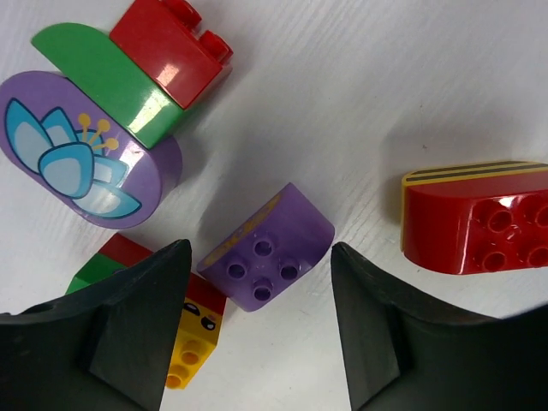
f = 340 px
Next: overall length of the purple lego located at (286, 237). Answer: 57 millimeters.
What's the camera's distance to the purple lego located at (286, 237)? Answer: 139 millimeters.
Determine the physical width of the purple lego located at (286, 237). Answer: 34 millimeters.
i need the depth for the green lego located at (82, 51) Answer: 100 millimeters.
